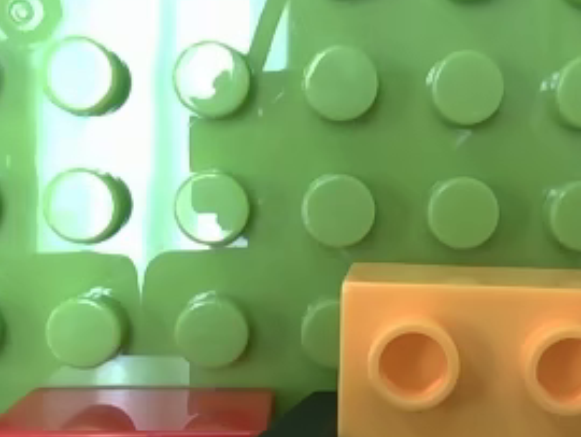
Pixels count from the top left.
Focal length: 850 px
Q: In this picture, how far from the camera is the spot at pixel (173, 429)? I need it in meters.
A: 0.103 metres
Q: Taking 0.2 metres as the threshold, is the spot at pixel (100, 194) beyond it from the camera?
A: no
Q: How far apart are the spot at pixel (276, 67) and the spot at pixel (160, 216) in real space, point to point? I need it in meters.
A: 0.025 metres
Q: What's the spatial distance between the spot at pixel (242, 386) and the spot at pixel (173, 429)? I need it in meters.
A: 0.018 metres
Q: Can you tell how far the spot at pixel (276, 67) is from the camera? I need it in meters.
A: 0.116 metres
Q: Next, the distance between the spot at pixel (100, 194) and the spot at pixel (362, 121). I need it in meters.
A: 0.036 metres
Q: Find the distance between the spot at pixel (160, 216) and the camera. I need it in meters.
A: 0.118 metres
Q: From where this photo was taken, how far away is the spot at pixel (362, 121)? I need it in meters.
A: 0.116 metres
